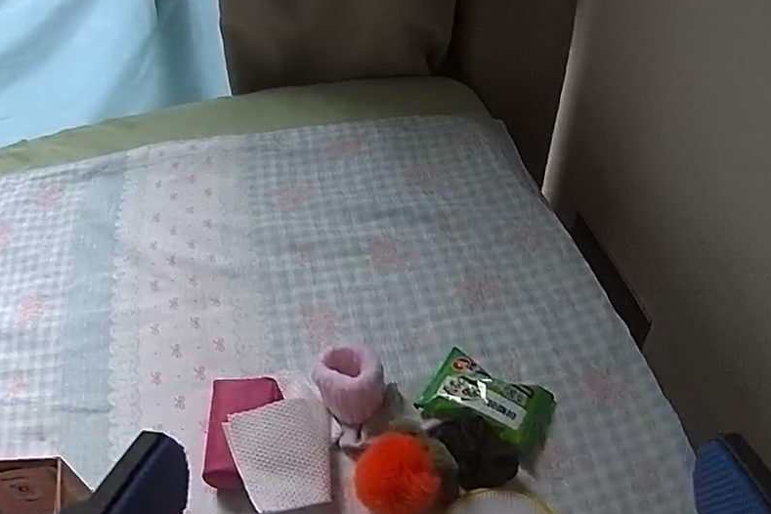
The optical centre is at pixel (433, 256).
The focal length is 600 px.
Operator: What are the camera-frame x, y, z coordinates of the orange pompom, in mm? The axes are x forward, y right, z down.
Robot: (448, -34, 157)
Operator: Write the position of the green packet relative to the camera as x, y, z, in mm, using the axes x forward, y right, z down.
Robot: (530, 20, 105)
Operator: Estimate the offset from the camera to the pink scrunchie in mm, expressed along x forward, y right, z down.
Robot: (500, -74, 96)
